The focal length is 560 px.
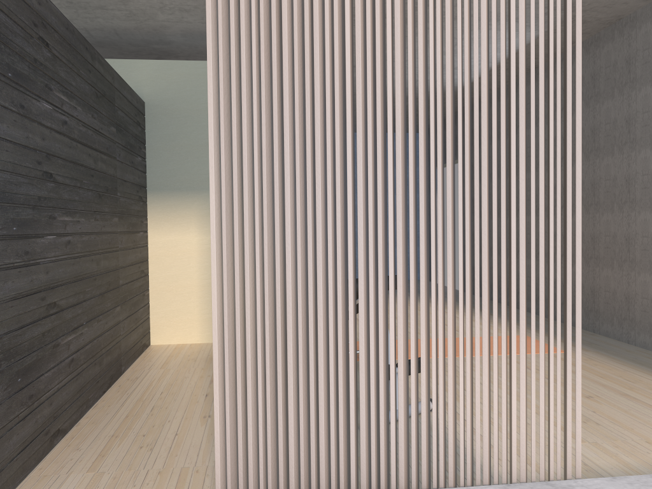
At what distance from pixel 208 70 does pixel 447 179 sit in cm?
75

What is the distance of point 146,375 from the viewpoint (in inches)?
156

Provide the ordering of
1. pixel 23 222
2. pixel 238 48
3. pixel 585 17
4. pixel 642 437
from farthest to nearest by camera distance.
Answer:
1. pixel 585 17
2. pixel 642 437
3. pixel 23 222
4. pixel 238 48

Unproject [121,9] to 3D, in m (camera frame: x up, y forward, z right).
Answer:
(1.86, 4.45, -1.61)

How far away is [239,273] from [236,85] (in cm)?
53

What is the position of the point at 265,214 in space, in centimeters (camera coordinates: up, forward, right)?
(8, 159, -17)

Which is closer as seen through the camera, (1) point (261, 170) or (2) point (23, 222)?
(1) point (261, 170)

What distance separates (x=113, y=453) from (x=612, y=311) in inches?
169

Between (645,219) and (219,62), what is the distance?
4157 millimetres

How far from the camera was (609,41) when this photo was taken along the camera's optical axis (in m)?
4.98

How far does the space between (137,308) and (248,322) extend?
127 inches

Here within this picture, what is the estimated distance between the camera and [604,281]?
5.12m

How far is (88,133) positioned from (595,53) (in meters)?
4.45

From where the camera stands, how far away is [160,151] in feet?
16.3

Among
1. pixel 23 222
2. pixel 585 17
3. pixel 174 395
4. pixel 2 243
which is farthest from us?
pixel 585 17

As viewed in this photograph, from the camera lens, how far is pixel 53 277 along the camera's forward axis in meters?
2.70

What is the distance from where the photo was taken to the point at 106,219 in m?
3.64

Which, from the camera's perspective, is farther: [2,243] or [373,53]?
[2,243]

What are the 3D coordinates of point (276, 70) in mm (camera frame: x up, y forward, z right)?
(485, 1579, -140)

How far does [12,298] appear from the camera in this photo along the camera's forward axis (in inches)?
89.3

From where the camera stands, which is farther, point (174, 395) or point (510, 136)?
point (174, 395)

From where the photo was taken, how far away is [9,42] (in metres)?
2.27

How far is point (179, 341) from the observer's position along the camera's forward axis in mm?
5051
